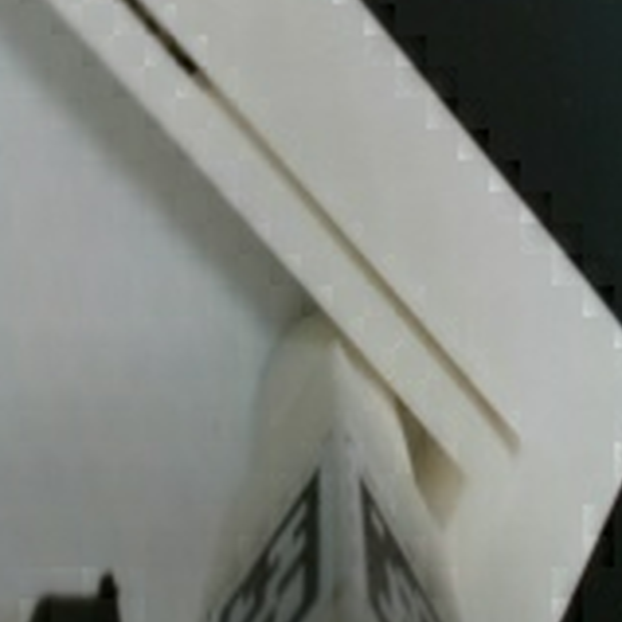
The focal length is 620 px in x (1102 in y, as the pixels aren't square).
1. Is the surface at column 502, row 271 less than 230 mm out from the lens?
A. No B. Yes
B
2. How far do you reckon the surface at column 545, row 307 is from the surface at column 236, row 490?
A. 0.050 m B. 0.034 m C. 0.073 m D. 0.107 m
C
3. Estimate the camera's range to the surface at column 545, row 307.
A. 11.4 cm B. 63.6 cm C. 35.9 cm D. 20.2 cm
A
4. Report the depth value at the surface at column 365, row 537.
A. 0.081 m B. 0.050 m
A
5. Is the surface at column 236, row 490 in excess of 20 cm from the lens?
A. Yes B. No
B
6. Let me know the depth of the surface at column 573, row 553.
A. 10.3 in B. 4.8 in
B
